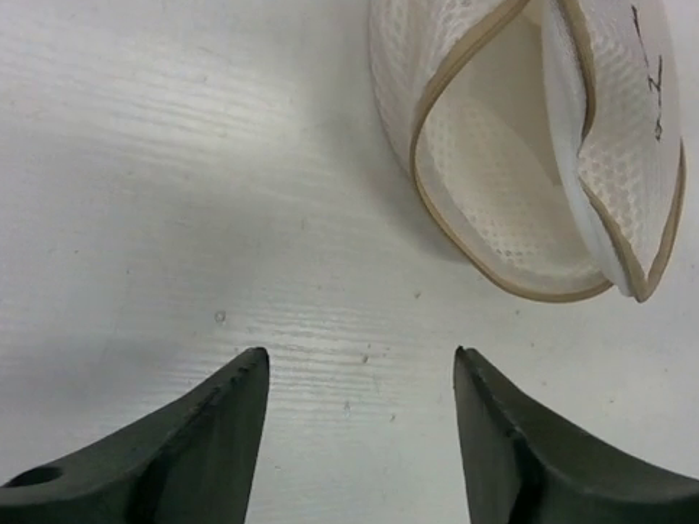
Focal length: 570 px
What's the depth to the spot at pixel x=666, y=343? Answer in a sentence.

The camera is separated from the spot at pixel x=666, y=343 by 32.6 cm.

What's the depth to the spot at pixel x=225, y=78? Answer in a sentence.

The camera is separated from the spot at pixel x=225, y=78 by 20.6 cm.

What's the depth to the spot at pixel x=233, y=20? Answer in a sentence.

The camera is separated from the spot at pixel x=233, y=20 by 20.6 cm.

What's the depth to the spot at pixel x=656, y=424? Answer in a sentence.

The camera is separated from the spot at pixel x=656, y=424 by 33.0 cm.

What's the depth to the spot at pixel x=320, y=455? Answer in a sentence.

The camera is separated from the spot at pixel x=320, y=455 by 23.6 cm.

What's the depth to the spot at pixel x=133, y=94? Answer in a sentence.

The camera is separated from the spot at pixel x=133, y=94 by 19.5 cm.

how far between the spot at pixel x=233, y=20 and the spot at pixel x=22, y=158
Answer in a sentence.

The 3D distance between the spot at pixel x=233, y=20 and the spot at pixel x=22, y=158 comes to 8.4 cm.

